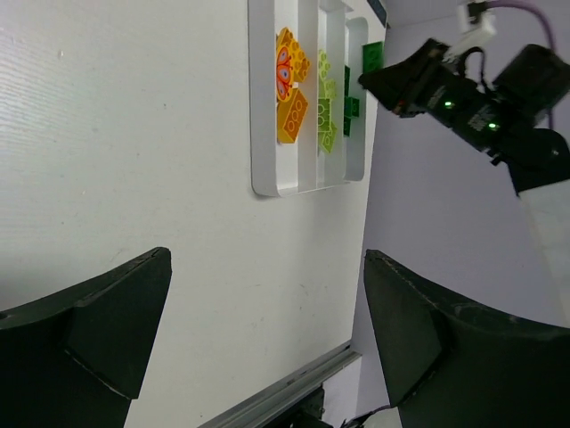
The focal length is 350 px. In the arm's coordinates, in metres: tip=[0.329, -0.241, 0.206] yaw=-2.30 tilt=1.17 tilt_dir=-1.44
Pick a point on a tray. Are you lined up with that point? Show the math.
Tray: at (260, 134)
Where the gripper would land if lowered vertically: (54, 223)
Gap right in the picture: about 0.216 m
Gap up in the picture: about 0.083 m
Picture right, in the arm's axes = (cos(yaw), sin(yaw)) = (cos(-2.30), sin(-2.30)) = (-0.666, -0.746)
Picture up, in the arm's axes = (-sin(yaw), cos(yaw)) = (0.746, -0.666)
Move = gap right * picture right + gap up * picture up = 0.216 * (-0.666, -0.746) + 0.083 * (0.746, -0.666) = (-0.082, -0.216) m
Target = tip + move = (0.329, -0.241) + (-0.082, -0.216) = (0.247, -0.457) m
Length of the move = sqrt((-0.082)^2 + (-0.216)^2) = 0.231 m
Lined up (within 0.02 m)? 0.231 >= 0.02, so no
